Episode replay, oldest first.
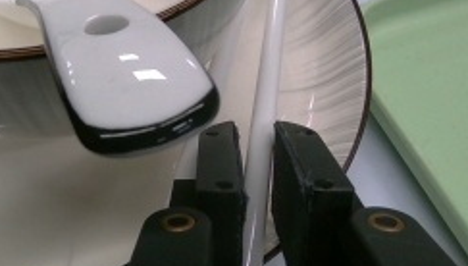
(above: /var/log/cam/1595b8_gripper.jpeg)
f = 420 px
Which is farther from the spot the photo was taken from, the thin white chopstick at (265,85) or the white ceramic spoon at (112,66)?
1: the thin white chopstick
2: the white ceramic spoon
1
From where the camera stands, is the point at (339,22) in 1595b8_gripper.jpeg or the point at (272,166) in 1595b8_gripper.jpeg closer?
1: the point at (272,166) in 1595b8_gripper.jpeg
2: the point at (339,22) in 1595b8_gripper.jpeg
1
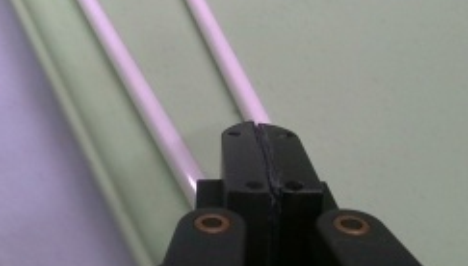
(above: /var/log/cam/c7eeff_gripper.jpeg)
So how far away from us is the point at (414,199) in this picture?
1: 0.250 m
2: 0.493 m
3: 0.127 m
3
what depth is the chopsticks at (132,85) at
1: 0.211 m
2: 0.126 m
2
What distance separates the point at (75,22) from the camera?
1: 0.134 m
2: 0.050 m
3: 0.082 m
1
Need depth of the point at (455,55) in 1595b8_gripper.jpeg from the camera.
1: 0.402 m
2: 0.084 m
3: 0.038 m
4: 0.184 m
4
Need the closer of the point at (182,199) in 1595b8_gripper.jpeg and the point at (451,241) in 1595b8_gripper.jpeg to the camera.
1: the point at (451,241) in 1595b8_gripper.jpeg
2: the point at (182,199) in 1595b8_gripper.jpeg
2
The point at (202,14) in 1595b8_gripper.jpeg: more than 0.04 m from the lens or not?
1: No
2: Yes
2
